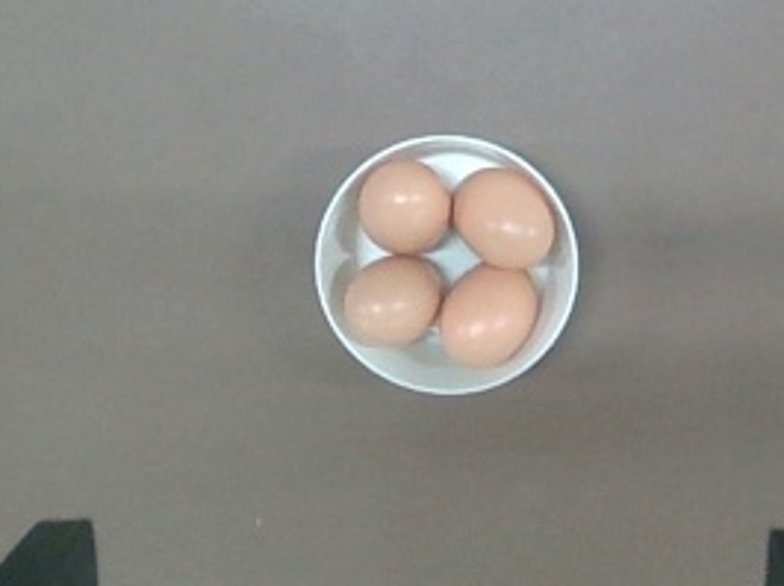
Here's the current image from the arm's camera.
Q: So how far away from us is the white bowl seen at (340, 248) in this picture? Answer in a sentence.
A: The white bowl seen at (340, 248) has a depth from the camera of 534 mm.
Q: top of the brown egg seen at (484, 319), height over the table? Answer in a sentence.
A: The top of the brown egg seen at (484, 319) is 50 mm above the table.
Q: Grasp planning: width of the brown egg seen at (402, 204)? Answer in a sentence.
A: A gripper closing on the brown egg seen at (402, 204) needs an opening of about 41 mm.
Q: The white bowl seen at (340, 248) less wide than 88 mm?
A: nope
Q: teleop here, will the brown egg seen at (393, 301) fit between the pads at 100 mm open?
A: yep
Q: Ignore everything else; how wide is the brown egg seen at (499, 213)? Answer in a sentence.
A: The estimated width of the brown egg seen at (499, 213) is 49 mm.
